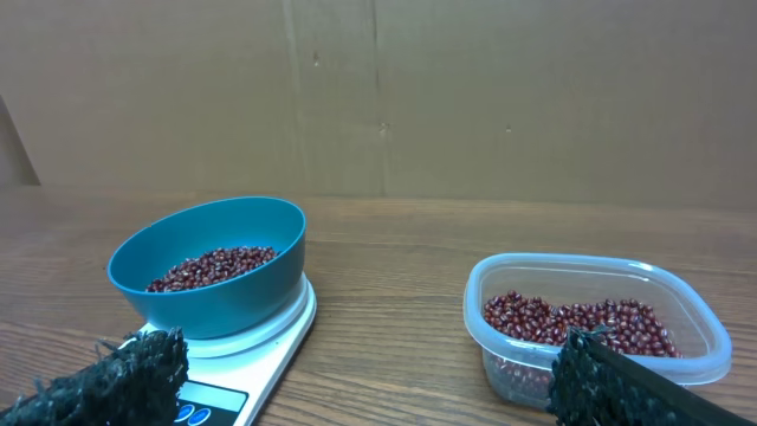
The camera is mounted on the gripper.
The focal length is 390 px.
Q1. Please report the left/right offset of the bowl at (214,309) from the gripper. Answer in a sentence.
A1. The side offset from the fingertips to the bowl at (214,309) works out to 12.0cm to the left.

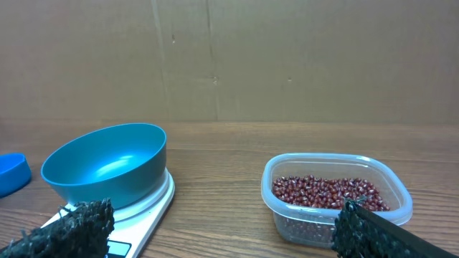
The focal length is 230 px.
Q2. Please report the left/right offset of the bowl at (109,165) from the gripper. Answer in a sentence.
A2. The side offset from the fingertips to the bowl at (109,165) works out to 20.4cm to the left.

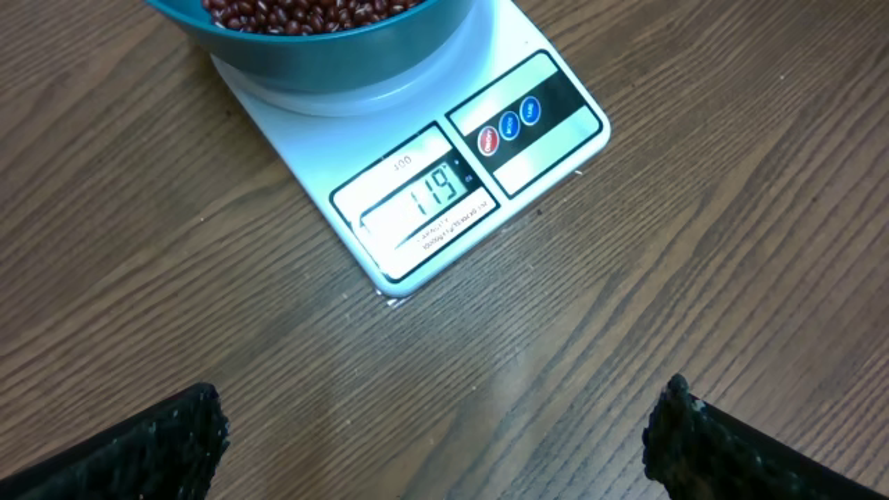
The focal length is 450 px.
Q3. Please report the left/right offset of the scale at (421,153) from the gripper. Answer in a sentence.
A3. The side offset from the fingertips to the scale at (421,153) works out to 1.2cm to the left.

